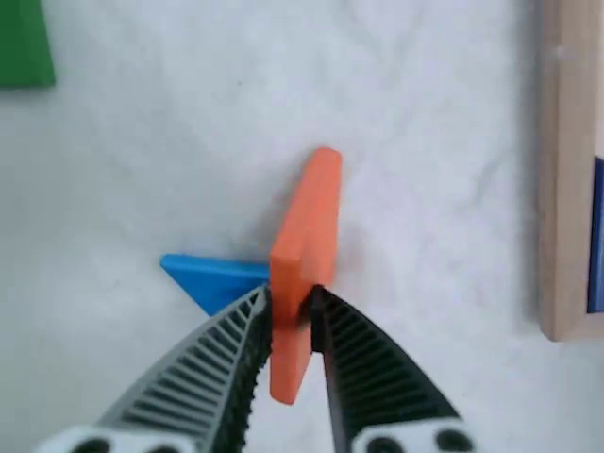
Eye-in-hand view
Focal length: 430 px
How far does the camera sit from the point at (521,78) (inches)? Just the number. 4.3
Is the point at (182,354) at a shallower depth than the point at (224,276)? yes
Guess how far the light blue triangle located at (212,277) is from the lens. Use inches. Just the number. 5.0
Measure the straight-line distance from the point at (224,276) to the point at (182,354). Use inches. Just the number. 1.3
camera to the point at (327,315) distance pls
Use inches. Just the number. 4.2
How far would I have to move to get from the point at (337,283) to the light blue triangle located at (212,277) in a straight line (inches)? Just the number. 1.5
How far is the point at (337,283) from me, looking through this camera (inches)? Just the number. 5.2
